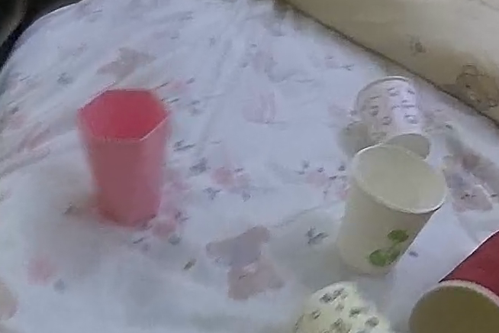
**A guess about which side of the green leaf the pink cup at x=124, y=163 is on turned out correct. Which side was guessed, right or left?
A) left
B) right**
A

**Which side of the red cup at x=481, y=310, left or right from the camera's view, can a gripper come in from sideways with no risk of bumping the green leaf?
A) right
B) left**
A

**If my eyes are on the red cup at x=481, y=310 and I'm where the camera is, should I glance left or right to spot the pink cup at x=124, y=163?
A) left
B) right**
A

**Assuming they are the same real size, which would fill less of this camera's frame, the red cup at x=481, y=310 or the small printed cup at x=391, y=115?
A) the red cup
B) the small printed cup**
B

